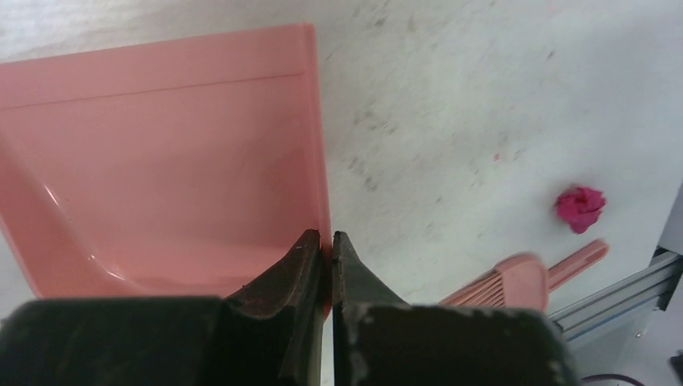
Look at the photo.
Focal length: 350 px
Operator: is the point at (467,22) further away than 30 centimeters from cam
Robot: No
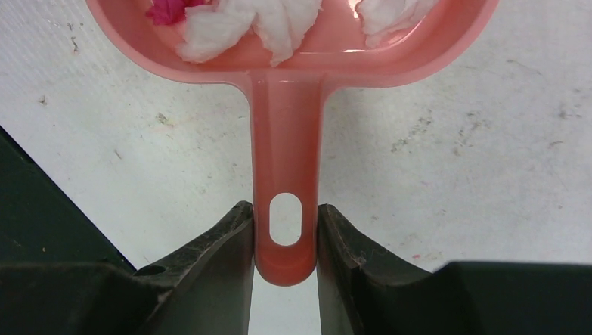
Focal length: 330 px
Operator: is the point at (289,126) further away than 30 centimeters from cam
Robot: No
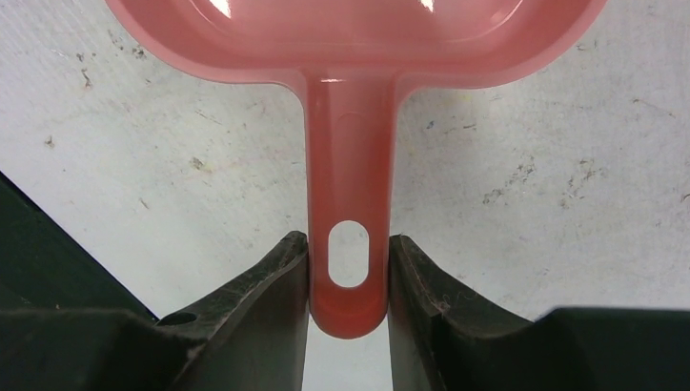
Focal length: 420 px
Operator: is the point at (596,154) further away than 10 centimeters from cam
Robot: Yes
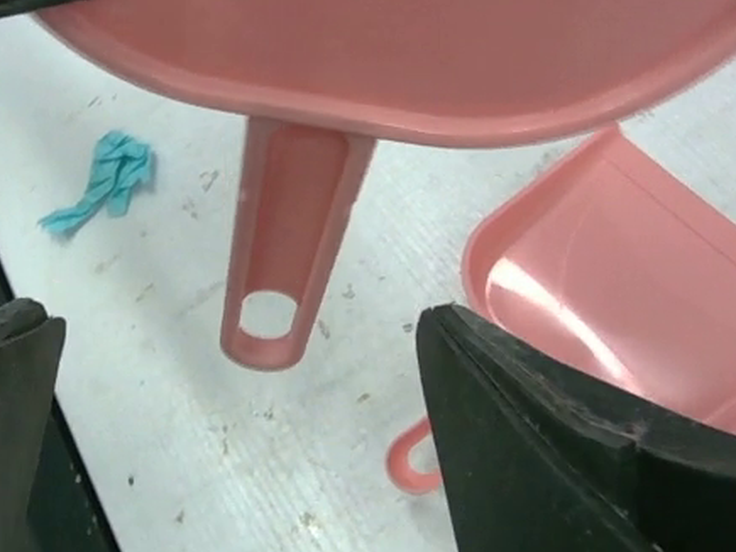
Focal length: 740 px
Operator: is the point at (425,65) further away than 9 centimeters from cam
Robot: Yes
